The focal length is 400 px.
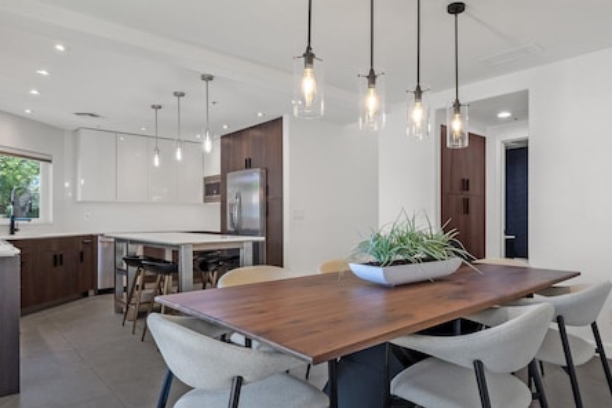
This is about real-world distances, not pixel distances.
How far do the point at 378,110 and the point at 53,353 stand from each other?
315 centimetres

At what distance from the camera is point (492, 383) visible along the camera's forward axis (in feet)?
4.63

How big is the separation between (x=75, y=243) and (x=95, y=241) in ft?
1.33

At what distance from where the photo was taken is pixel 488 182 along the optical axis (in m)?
4.72

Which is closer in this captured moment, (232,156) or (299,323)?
(299,323)

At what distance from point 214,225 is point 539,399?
6960mm

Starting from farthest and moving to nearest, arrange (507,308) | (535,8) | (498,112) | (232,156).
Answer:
(232,156), (498,112), (535,8), (507,308)

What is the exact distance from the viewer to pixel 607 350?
9.39ft

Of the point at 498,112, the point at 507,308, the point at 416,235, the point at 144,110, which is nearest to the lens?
the point at 507,308

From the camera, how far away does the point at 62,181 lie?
6.26 metres

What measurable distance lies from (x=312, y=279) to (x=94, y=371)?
6.03 ft

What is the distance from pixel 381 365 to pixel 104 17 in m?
2.82

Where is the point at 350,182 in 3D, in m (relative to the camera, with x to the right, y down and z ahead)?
(0.69, -0.31, 5.89)

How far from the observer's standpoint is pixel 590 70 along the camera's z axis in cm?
304

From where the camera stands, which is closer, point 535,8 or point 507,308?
point 507,308

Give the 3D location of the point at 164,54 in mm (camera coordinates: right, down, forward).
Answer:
(-1047, -1126, 3217)

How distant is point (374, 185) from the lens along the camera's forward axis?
6.18 metres

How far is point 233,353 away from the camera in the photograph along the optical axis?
1159 millimetres

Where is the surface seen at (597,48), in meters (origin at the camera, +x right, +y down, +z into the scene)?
(2.30, -1.22, 2.96)

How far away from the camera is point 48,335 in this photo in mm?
3904

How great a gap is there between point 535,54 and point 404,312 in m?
2.81

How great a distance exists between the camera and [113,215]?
6655 mm

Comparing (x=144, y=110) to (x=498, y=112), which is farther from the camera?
(x=144, y=110)
